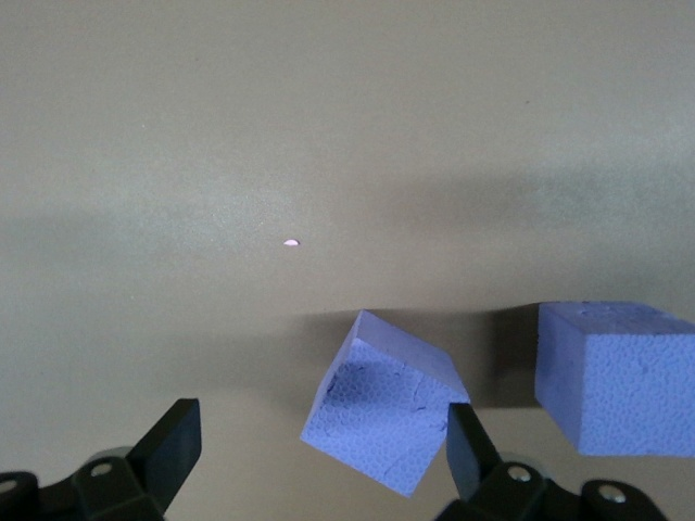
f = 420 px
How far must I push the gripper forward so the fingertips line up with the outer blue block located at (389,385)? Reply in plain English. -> Something like 1.3 inches.
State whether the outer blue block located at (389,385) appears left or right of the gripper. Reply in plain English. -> Should be right.
